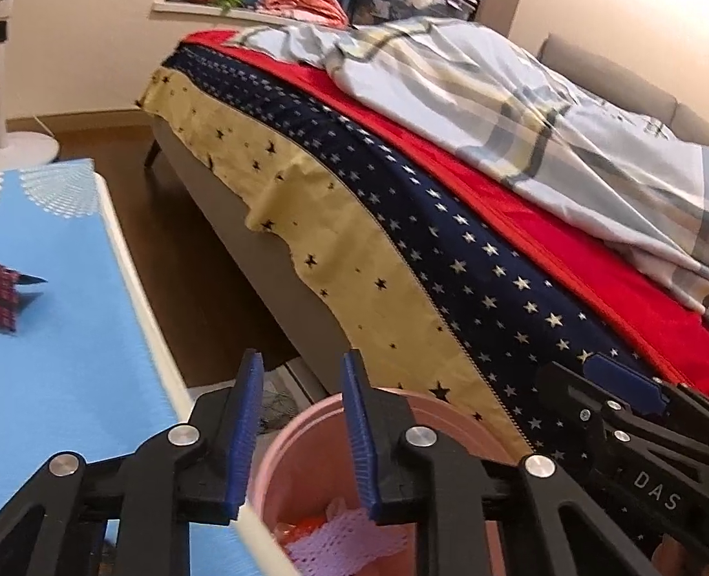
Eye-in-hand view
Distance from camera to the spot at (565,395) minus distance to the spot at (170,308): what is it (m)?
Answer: About -0.570 m.
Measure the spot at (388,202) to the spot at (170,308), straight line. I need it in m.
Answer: Approximately 0.537 m.
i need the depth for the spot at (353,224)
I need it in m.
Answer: 0.431 m from the camera.
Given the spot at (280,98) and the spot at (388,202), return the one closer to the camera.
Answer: Pretty sure it's the spot at (388,202).
